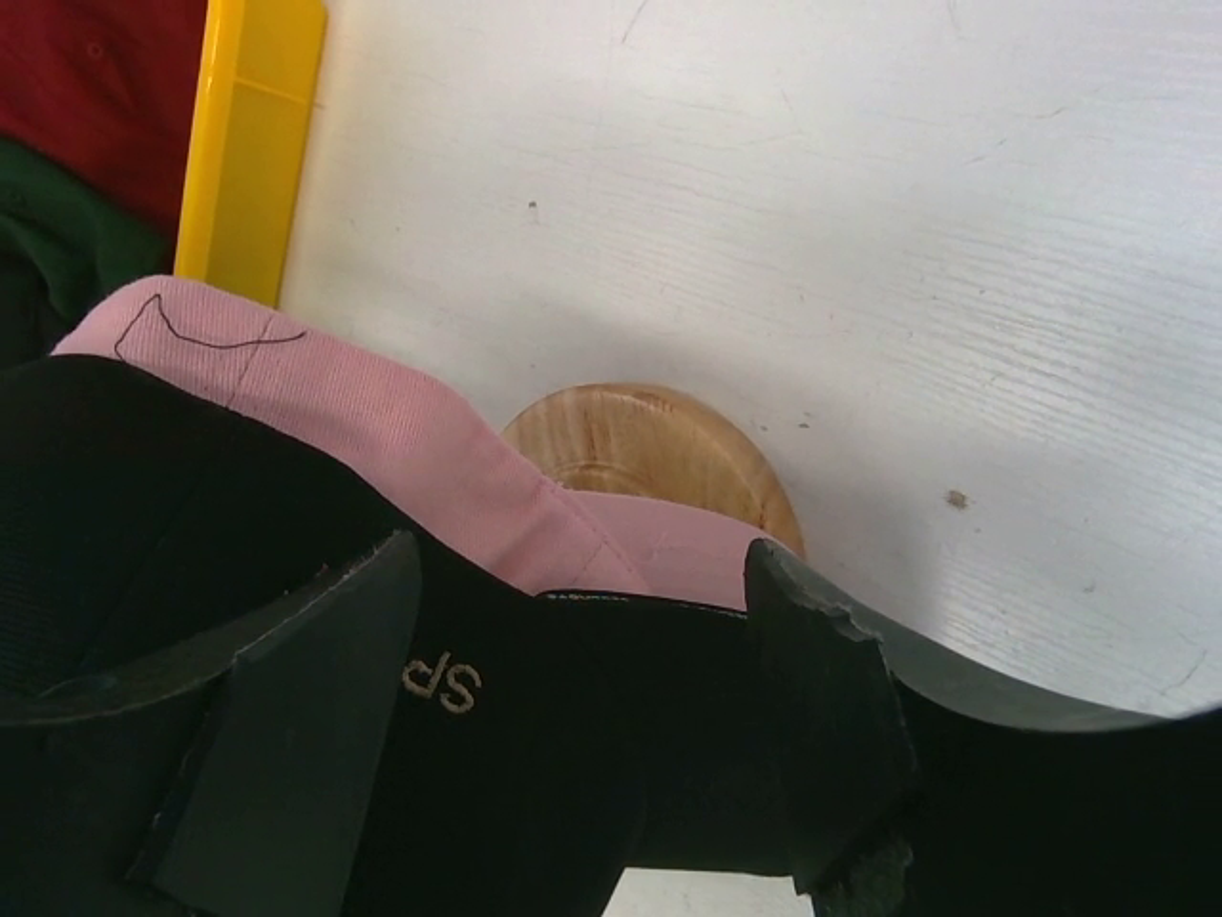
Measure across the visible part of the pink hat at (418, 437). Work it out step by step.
Real span ≈ 3.0 cm
Endpoints: (389, 501), (443, 385)
Span in pixels = √((443 − 389)² + (501 − 385)²) = 128 px
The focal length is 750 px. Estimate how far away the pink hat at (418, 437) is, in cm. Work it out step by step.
Distance from the camera = focal length × real span ÷ span in pixels = 750 × 3.0 ÷ 128 = 17.6 cm
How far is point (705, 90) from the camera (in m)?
0.272
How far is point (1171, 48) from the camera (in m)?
0.196
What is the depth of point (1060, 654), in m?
0.225
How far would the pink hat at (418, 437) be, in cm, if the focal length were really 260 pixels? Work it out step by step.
Distance from the camera = focal length × real span ÷ span in pixels = 260 × 3.0 ÷ 128 = 6.1 cm
